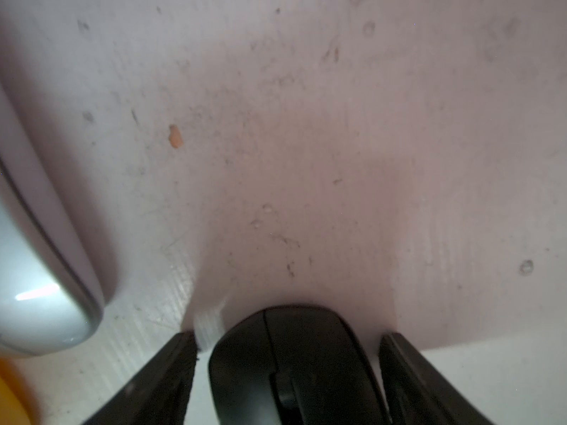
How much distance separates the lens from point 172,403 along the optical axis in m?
0.084

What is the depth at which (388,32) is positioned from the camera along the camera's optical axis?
0.065m

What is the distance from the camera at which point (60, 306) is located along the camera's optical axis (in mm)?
76

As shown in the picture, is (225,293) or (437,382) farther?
(225,293)

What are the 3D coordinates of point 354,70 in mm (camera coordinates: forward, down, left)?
(68, -38, -21)

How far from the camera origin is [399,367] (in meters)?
0.079

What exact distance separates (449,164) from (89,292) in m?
0.123

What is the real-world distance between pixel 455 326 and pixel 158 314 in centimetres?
11.9

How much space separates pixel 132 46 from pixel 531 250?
0.143 meters

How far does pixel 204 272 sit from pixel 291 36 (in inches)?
3.05

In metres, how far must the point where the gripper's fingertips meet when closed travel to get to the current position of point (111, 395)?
0.089

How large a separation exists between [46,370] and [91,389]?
0.020 meters

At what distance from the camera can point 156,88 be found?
0.235ft

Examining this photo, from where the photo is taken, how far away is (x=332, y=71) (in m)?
0.068

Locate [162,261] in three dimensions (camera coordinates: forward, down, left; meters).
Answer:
(0.089, 0.017, 0.044)

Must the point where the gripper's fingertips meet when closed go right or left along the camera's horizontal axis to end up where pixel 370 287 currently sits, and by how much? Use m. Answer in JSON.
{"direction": "right", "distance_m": 0.028}

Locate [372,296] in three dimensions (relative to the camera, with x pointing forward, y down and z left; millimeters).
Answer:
(90, 30, -34)

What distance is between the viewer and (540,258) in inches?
3.24

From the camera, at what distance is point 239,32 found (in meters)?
0.066

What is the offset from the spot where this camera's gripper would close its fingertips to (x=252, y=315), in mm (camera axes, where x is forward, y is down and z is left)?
(-7, -15, 16)

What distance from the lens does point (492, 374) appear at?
0.099 m

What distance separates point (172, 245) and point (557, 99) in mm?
130

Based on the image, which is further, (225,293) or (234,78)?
(225,293)

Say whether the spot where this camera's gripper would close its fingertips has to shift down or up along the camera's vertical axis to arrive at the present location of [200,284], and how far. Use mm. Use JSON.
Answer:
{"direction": "up", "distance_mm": 25}
